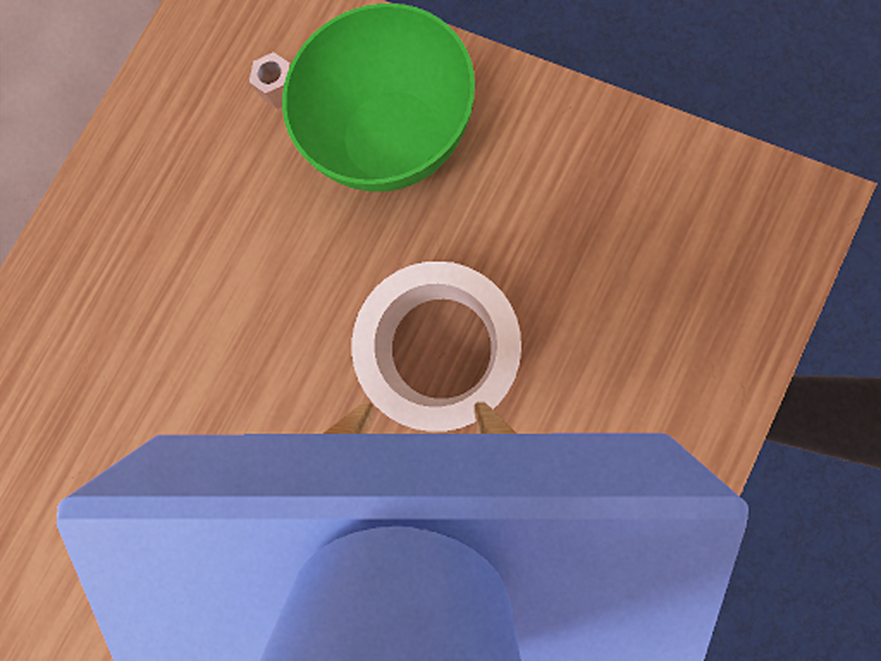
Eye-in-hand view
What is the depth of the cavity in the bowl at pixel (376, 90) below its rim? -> 4.3 centimetres.
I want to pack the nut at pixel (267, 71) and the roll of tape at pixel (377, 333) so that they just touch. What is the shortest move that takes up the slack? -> 19.5 centimetres.
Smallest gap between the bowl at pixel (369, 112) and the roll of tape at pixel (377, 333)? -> 5.9 centimetres.
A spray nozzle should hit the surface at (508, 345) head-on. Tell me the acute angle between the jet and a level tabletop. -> 90°.
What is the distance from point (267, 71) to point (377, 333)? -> 25.3 centimetres.
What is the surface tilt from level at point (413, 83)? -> 43°.
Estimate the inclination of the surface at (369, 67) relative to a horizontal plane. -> 49°.
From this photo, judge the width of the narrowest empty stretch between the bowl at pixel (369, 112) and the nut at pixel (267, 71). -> 3.3 centimetres.
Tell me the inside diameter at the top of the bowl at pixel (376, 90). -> 12.9 centimetres.
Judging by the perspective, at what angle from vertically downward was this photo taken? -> 8°.
